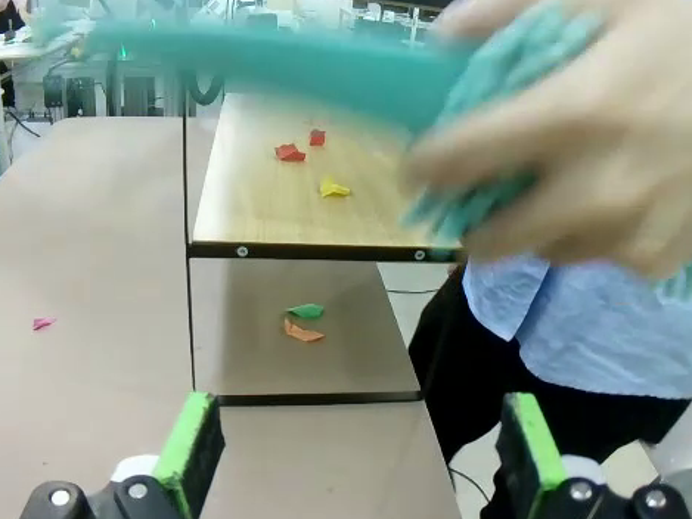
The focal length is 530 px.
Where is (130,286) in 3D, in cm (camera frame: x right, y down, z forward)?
(-24.2, 3.2, 56.5)

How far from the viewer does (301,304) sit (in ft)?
1.910

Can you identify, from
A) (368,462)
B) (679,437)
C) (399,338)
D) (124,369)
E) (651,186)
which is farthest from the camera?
(679,437)

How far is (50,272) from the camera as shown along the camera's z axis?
565mm

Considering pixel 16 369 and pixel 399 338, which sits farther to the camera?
pixel 399 338

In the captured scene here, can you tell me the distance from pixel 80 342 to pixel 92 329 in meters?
0.023

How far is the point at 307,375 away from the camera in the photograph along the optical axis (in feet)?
1.595

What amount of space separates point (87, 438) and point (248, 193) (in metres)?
0.244

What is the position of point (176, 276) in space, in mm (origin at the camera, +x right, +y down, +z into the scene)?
(-196, 20, 594)

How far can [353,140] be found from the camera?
1.896 ft

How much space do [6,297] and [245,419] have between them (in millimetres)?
322

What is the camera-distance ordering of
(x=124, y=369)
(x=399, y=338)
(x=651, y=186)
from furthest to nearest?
(x=399, y=338)
(x=124, y=369)
(x=651, y=186)

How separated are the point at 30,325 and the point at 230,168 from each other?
0.271 m

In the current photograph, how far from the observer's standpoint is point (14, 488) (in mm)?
324

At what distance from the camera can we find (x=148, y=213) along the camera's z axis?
713 millimetres

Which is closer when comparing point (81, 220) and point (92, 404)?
point (92, 404)

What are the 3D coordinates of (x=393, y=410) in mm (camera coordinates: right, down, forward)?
(42, 134, 457)

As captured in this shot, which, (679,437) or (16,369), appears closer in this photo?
(16,369)

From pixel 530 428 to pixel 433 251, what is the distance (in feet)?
0.892

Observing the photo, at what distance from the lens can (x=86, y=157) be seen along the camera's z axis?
858 millimetres

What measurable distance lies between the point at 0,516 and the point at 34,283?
1.015 feet

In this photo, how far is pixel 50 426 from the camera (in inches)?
15.08

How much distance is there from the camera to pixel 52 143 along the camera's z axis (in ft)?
2.967
